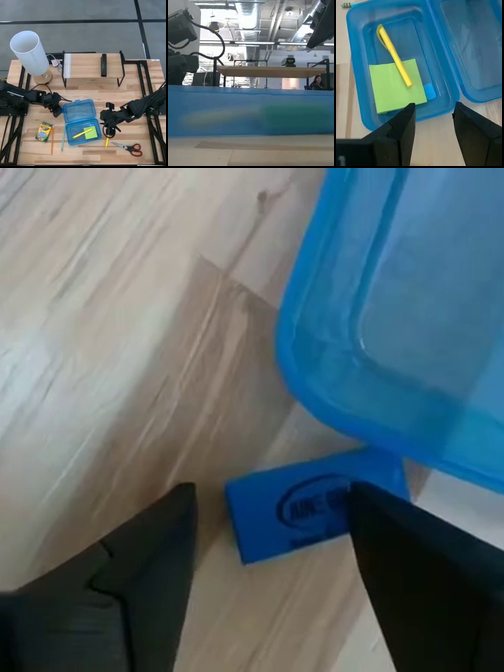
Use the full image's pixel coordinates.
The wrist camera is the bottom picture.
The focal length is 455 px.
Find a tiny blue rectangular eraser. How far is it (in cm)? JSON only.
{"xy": [314, 504], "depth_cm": 10.7}
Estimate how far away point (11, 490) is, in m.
0.096
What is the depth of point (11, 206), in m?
0.098
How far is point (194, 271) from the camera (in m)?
0.107
